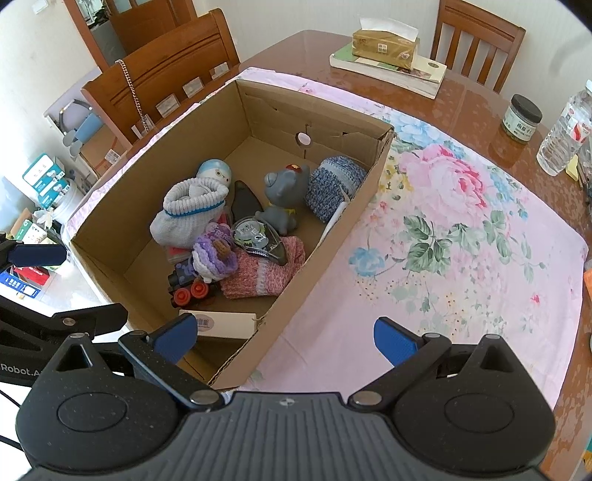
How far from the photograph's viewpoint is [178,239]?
0.933 feet

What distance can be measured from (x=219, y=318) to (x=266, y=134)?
0.880 ft

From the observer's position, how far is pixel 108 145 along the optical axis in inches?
51.38

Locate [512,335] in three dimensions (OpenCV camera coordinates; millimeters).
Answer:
(270, 98, 237)

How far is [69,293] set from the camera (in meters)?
1.186

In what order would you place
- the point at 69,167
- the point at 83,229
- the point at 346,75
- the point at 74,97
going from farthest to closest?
the point at 69,167 → the point at 74,97 → the point at 346,75 → the point at 83,229

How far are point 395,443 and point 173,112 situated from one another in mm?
590

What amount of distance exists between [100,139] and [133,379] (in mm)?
1718

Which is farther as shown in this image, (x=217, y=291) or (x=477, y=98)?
(x=477, y=98)

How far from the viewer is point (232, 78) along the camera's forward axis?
0.491 meters

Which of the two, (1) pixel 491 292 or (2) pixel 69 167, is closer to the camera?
(1) pixel 491 292

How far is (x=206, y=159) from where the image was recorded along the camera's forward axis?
0.349 metres

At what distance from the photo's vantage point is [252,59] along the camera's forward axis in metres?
0.536

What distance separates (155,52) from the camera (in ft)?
1.488

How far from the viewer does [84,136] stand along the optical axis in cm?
110.5

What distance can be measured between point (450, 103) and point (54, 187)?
5.662 ft

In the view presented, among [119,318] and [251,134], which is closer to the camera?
[119,318]

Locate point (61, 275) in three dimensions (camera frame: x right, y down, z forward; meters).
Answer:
(-1.349, 0.129, 1.240)

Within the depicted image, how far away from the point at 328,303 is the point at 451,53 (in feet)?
4.113

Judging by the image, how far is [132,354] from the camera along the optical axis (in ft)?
0.225

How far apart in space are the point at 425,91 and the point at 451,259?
35.3 centimetres

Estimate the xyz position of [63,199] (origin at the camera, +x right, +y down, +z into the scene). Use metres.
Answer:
(-1.251, -0.304, 1.143)

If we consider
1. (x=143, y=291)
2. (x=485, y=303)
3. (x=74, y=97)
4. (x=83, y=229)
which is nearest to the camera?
(x=83, y=229)
